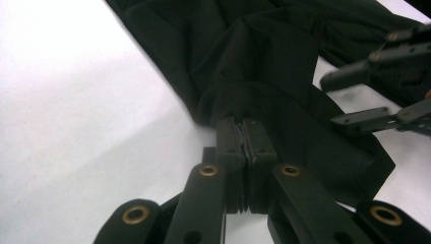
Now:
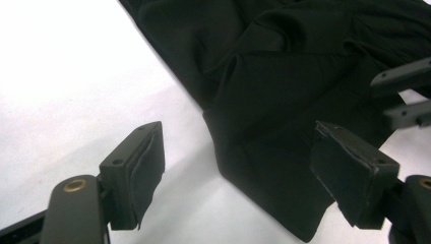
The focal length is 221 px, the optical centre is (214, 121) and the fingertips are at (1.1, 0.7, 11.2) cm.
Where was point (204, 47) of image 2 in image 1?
[191, 47]
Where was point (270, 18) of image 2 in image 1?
[252, 22]
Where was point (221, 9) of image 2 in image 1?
[206, 10]
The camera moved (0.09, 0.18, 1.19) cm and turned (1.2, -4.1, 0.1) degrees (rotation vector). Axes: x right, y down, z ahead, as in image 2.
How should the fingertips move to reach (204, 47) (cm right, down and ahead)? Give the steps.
Same point in image 1: (191, 47)
Lens distortion: small
Corrected for the turn = (191, 47) rotated by (-1.2, 4.1, -0.1) degrees = (207, 52)
Parallax in y = 52 - 47 = 5 px, too small to triangulate
Depth ~ 18.3 cm
Right of the camera = (x - centre x) * depth / focal length = (204 - 214) * 18.3 / 221 = -0.8 cm
Down from the camera = (y - centre y) * depth / focal length = (47 - 121) * 18.3 / 221 = -6.1 cm
Offset = (right, down, depth) - fingertips = (-0.8, -6.1, 18.3) - (1.1, 0.7, 11.2) = (-1.9, -6.8, 7.1) cm
Between the fingers? no
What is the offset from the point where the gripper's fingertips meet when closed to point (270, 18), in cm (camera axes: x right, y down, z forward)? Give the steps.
Same point in image 1: (252, 22)
Lens distortion: small
Corrected for the turn = (252, 22) rotated by (-1.2, 4.1, -0.1) degrees = (268, 26)
Parallax in y = 26 - 18 = 8 px, too small to triangulate
Depth ~ 19.7 cm
Right of the camera = (x - centre x) * depth / focal length = (270 - 214) * 19.7 / 221 = 5.0 cm
Down from the camera = (y - centre y) * depth / focal length = (18 - 121) * 19.7 / 221 = -9.2 cm
Offset = (right, down, depth) - fingertips = (5.0, -9.2, 19.7) - (1.1, 0.7, 11.2) = (3.9, -9.9, 8.5) cm
Between the fingers? no
